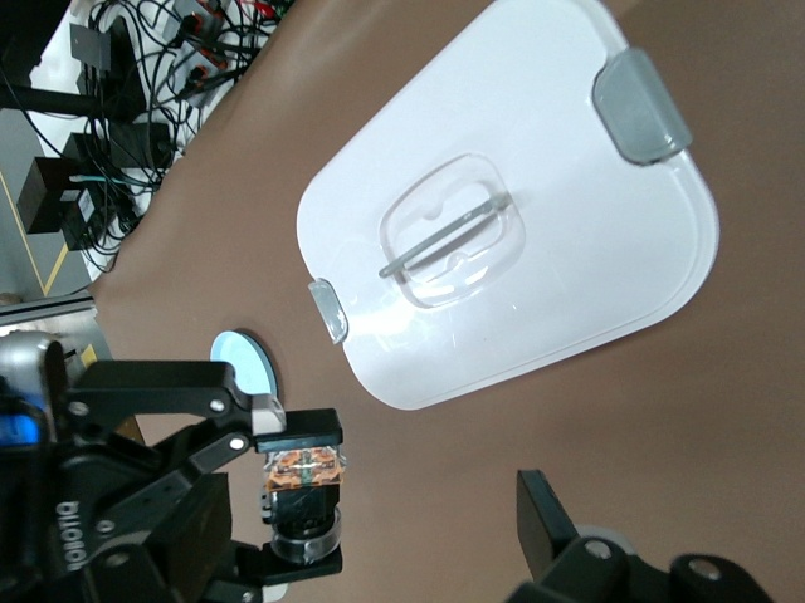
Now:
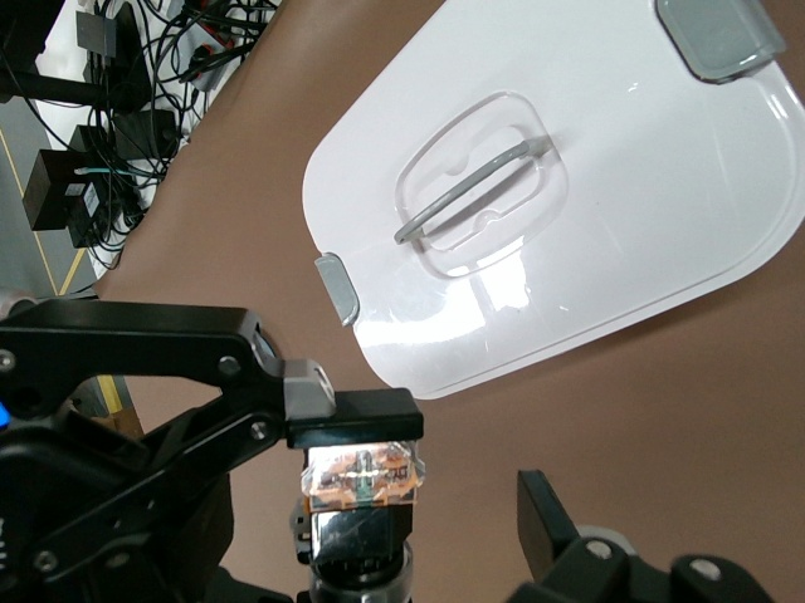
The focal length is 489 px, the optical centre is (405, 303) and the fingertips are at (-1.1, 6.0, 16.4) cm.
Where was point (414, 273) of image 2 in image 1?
[397, 301]
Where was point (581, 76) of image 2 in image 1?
[534, 146]
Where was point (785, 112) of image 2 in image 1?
[690, 194]
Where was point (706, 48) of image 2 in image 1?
[631, 135]
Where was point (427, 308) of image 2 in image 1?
[407, 332]
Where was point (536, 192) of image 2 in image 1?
[499, 239]
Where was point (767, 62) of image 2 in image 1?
[677, 152]
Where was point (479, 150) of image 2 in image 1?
[452, 200]
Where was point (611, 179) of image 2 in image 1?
[559, 234]
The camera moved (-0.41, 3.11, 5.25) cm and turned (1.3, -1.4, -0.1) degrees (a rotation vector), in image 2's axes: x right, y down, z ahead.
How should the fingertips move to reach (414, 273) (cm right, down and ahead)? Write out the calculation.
Same point in image 1: (397, 301)
Lens distortion: small
Corrected for the turn = (397, 301) rotated by (-1.3, 1.4, 0.1) degrees = (409, 312)
Shift in y = 312 - 273 = 39 px
Pixels from centre = 312 - 303 = 9 px
Depth = (focal length * move down - pixels from centre * move ahead) / shift = (489 * 3.11 - 9 * 5.25) / 39 = (1520.79 - 47.25) / 39 = 1473.54 / 39 = 37.8 cm
Right of the camera = (x - centre x) * depth / focal length = (414 - 405) * 37.8 / 489 = 0.7 cm
Down from the camera = (y - centre y) * depth / focal length = (273 - 303) * 37.8 / 489 = -2.3 cm
From the fingertips = (right, down, depth) - fingertips = (0.7, -2.3, 37.8) - (-1.1, 6.0, 16.4) = (1.8, -8.3, 21.4) cm
Is that point where the fingertips would close? no
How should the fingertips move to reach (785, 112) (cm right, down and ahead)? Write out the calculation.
Same point in image 1: (690, 194)
Lens distortion: small
Corrected for the turn = (690, 194) rotated by (-1.3, 1.4, 0.1) degrees = (705, 205)
Shift in y = 205 - 112 = 93 px
Pixels from centre = 205 - 303 = -98 px
Depth = (focal length * move down - pixels from centre * move ahead) / shift = (489 * 3.11 - (-98) * 5.25) / 93 = (1520.79 - (-514.5)) / 93 = 2035.29 / 93 = 21.9 cm
Right of the camera ~ 17.3 cm
Down from the camera ~ -8.6 cm
From the fingertips = (right, down, depth) - fingertips = (17.3, -8.6, 21.9) - (-1.1, 6.0, 16.4) = (18.4, -14.6, 5.5) cm
Is that point where the fingertips would close? no
